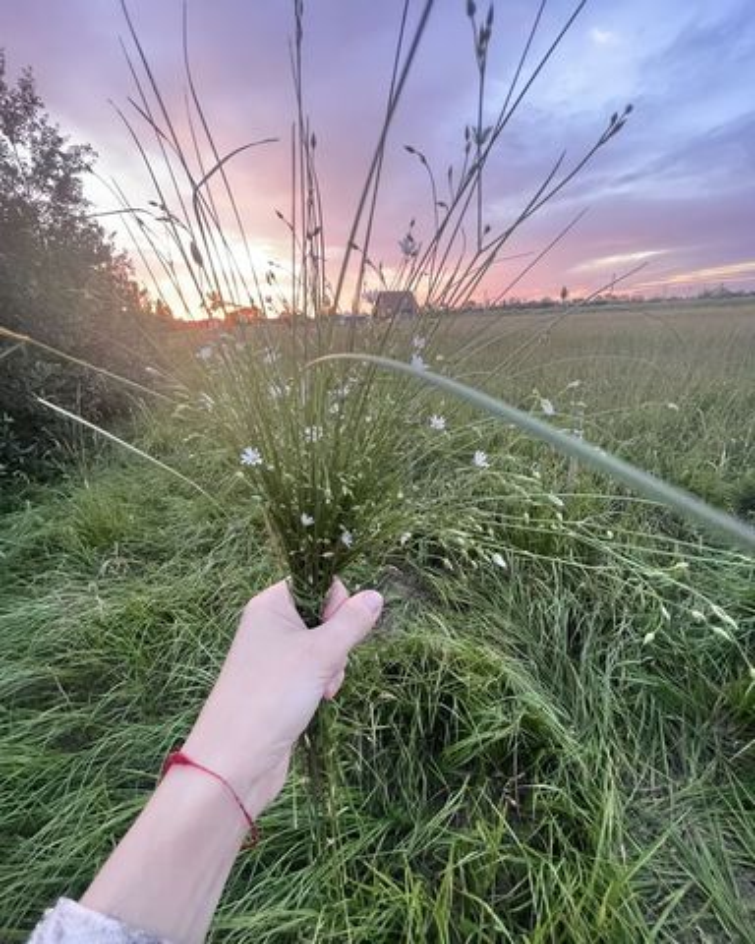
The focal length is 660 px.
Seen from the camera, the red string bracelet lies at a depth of 32.0 cm.
